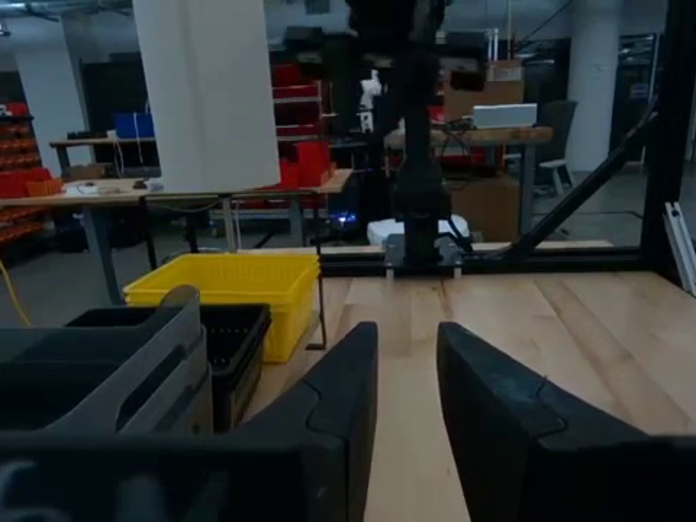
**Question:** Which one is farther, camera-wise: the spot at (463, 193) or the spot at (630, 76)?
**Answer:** The spot at (630, 76).

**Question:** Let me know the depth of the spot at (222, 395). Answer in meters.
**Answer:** 0.3 metres.

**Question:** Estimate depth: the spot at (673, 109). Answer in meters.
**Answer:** 0.7 metres.

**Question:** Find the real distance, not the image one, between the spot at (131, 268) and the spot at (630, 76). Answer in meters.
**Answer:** 4.8 metres.

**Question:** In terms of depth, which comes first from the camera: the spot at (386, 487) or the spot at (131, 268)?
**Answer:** The spot at (386, 487).

